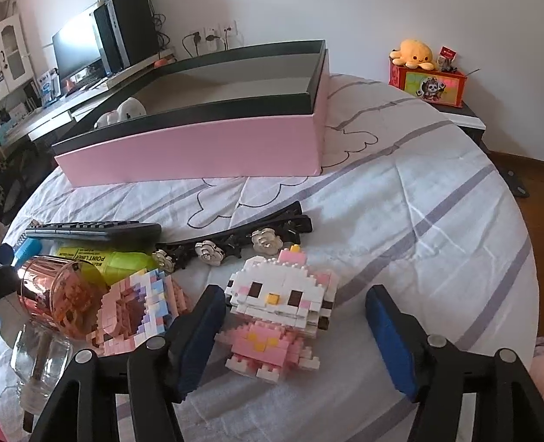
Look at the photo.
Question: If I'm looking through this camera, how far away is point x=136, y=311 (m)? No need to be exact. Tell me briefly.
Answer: Seen from the camera, point x=136, y=311 lies at a depth of 0.11 m.

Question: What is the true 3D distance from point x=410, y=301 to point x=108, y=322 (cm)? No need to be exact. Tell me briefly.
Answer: The straight-line distance between point x=410, y=301 and point x=108, y=322 is 14 cm.

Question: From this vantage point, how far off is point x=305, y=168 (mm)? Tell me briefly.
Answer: Point x=305, y=168 has a depth from the camera of 175 mm.

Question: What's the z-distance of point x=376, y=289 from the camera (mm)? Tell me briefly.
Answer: From the viewpoint of this photo, point x=376, y=289 is 100 mm away.

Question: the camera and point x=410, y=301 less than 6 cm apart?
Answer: No.

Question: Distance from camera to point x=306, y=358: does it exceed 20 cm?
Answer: No.

